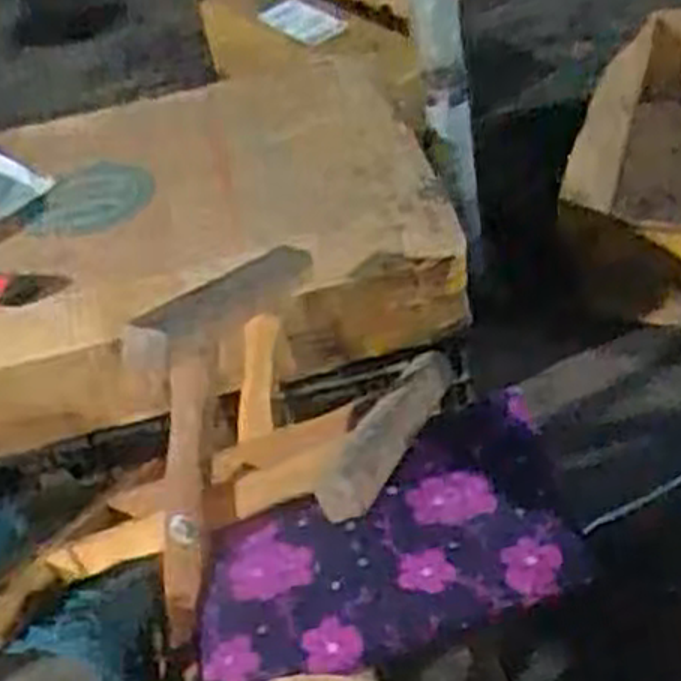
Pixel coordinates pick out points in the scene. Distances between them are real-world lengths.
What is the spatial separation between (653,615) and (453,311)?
1.152 feet

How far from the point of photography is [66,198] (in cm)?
112.7

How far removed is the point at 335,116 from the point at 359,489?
62.4 centimetres

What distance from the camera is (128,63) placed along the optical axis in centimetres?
178.4

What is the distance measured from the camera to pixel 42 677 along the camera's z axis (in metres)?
1.013

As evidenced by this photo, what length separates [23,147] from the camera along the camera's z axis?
1215 millimetres

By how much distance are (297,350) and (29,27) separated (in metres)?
0.966

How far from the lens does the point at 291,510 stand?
2.696 feet

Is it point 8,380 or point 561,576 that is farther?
point 8,380

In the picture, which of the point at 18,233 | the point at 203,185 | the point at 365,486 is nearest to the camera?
the point at 365,486

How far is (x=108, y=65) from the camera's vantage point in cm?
180.5

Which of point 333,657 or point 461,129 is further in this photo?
point 461,129

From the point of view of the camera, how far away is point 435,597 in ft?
2.397

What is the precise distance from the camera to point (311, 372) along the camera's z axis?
1.107 metres

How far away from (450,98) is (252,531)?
1.971 ft

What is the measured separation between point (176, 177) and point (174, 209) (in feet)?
0.106

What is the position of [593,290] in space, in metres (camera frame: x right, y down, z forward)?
(0.290, -0.059, 1.257)

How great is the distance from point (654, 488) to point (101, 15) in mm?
1226

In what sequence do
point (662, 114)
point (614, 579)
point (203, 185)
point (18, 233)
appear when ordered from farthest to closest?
point (662, 114) → point (203, 185) → point (18, 233) → point (614, 579)

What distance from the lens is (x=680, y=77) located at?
5.437ft

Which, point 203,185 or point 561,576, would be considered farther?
point 203,185

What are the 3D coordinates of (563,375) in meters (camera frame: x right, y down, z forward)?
(0.249, 0.038, 1.221)

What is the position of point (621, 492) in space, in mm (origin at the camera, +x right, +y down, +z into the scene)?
(277, 149, 1060)
